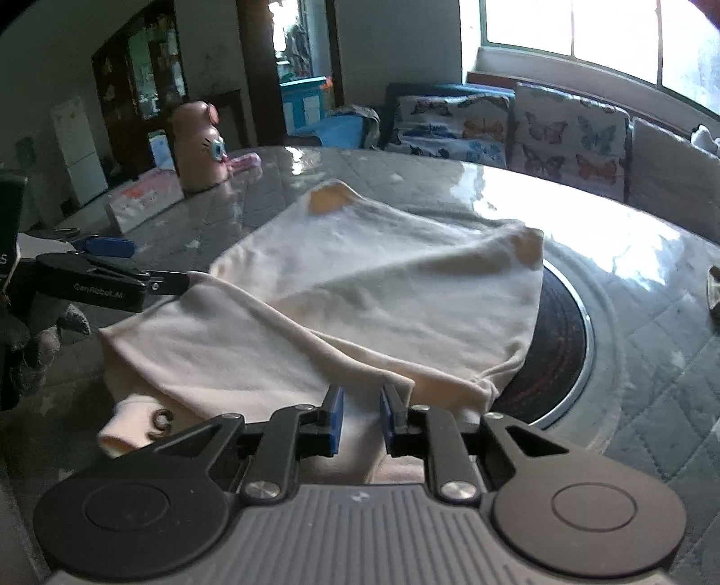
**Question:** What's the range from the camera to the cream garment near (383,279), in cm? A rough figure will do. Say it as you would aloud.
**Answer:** twenty-six centimetres

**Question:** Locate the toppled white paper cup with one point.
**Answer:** not in view

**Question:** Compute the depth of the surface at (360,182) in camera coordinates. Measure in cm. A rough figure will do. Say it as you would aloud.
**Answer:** forty-four centimetres

